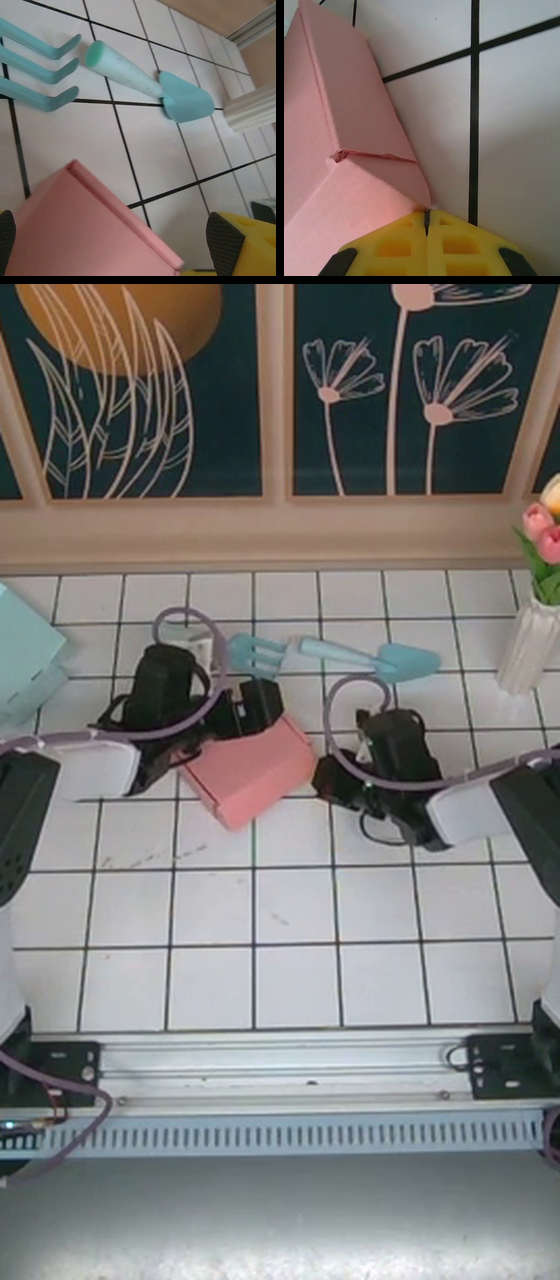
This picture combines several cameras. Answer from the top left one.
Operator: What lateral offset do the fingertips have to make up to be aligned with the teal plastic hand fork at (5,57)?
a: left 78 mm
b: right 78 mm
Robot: a: left 78 mm
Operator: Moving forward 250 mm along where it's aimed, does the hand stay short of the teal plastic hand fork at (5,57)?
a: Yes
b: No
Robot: b: No
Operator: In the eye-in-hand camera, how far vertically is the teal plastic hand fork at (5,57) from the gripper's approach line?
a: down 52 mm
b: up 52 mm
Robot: b: up 52 mm
